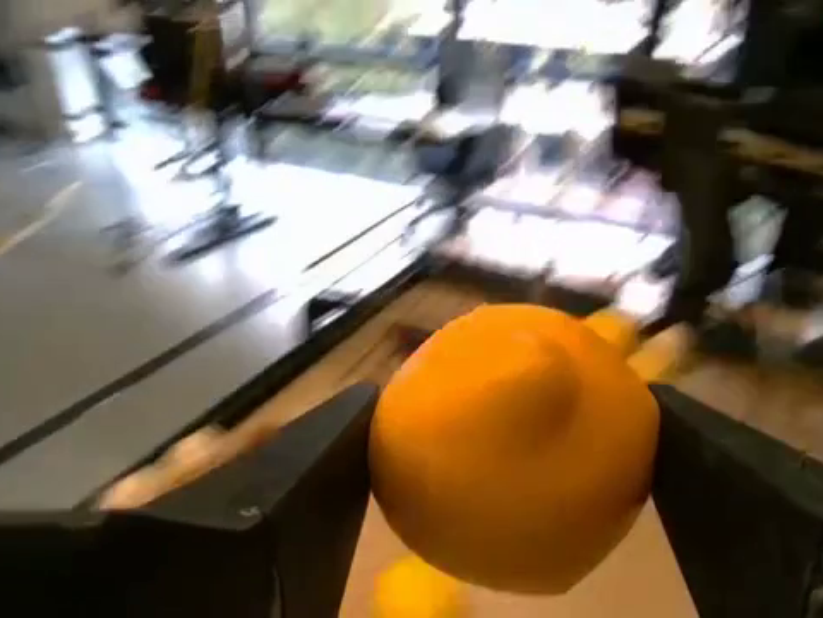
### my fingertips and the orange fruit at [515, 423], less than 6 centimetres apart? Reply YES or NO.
YES

